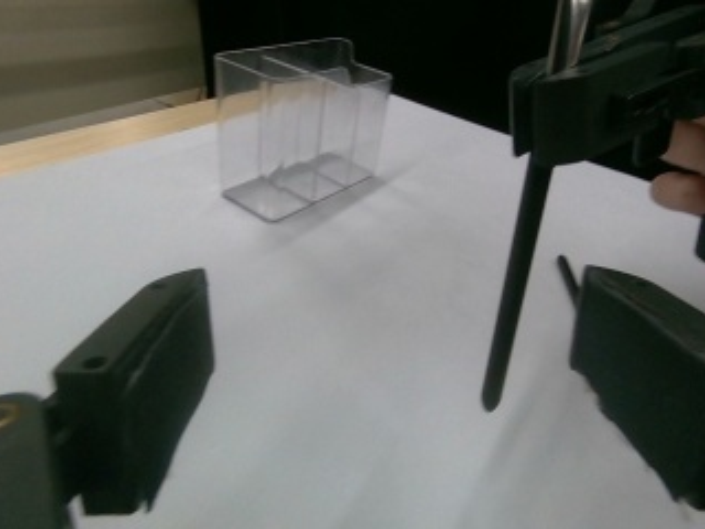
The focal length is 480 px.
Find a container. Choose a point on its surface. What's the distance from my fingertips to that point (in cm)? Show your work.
Where the fingertips would meet: pixel (387, 296), depth ≈ 11.4 cm
Container: pixel (305, 126), depth ≈ 31.2 cm
Ahead = object depth - fingertip depth = 31.2 - 11.4 = 19.8 cm
Right of the fingertips ≈ -3.7 cm
Down from the fingertips ≈ -9.8 cm
Straight-line distance = √(ahead² + right² + down²) = √(19.8² + (-3.7)² + (-9.8)²) = 22.4 cm
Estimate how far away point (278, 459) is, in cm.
19.5
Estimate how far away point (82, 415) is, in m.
0.07
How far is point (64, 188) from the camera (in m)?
0.34
